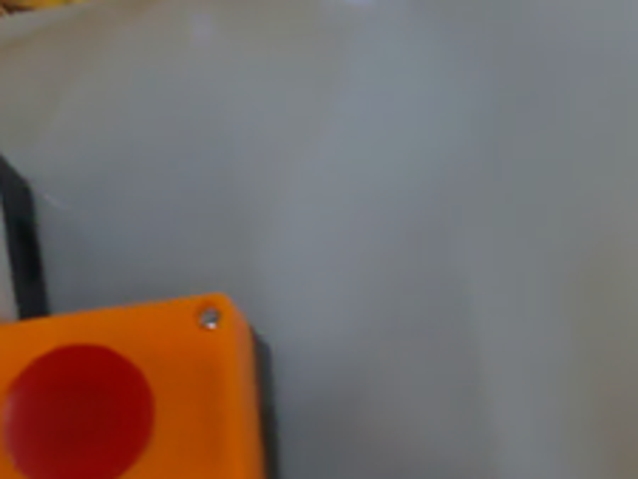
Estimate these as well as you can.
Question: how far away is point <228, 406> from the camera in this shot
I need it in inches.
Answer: I'd estimate 14.6 in.

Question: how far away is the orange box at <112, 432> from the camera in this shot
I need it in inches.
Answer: I'd estimate 13.9 in.

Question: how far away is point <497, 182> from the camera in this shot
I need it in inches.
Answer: I'd estimate 17.6 in.

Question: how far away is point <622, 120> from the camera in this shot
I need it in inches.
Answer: I'd estimate 17.6 in.

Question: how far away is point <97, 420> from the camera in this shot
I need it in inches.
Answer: I'd estimate 13.9 in.

